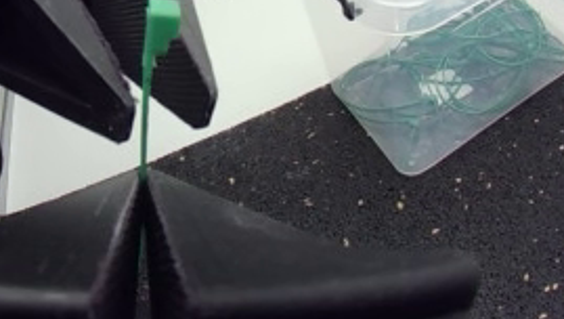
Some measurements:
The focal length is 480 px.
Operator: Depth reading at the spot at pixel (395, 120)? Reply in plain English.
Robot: In this image, the depth of the spot at pixel (395, 120) is roughly 14.4 inches.
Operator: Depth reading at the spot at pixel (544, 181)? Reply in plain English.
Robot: In this image, the depth of the spot at pixel (544, 181) is roughly 13.4 inches.
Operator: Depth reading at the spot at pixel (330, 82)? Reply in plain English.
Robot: In this image, the depth of the spot at pixel (330, 82) is roughly 19.0 inches.
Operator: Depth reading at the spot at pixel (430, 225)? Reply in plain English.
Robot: In this image, the depth of the spot at pixel (430, 225) is roughly 13.6 inches.
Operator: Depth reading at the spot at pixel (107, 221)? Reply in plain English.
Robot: In this image, the depth of the spot at pixel (107, 221) is roughly 2.7 inches.
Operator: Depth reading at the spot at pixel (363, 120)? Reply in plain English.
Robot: In this image, the depth of the spot at pixel (363, 120) is roughly 16.0 inches.
